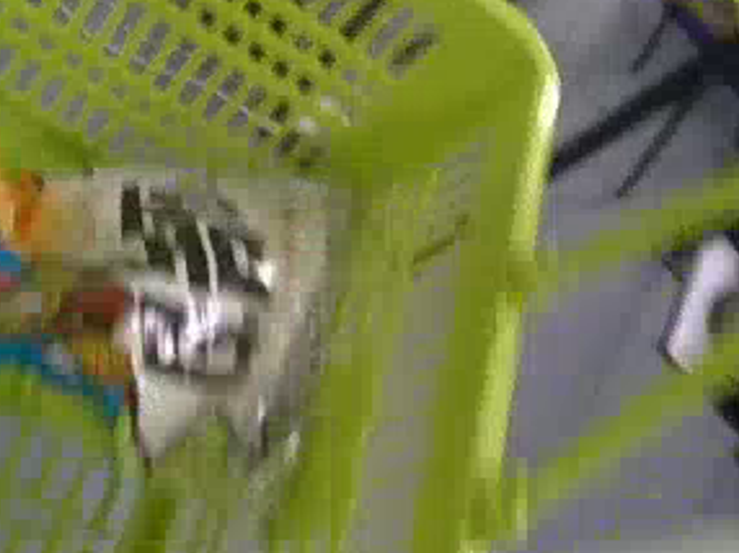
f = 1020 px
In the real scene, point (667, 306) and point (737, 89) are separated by 0.71 m, point to point.
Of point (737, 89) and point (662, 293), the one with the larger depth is point (737, 89).
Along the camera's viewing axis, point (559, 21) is 2.17 m out.
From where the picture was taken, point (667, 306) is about 2.00 m away.
